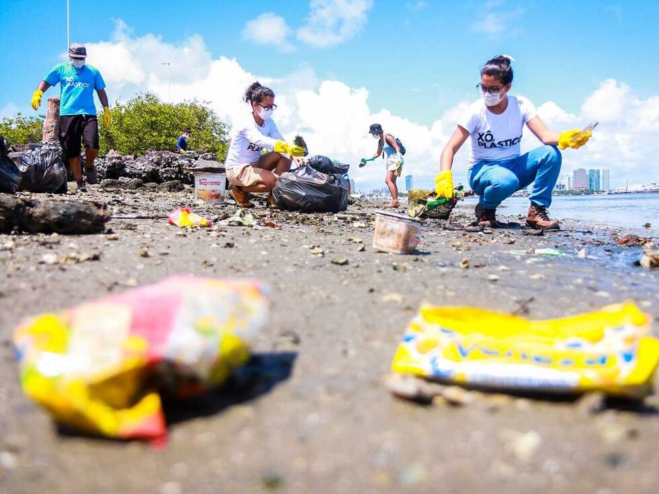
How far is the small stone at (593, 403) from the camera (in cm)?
136.3
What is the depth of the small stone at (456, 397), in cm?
145.3
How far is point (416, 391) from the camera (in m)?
1.462
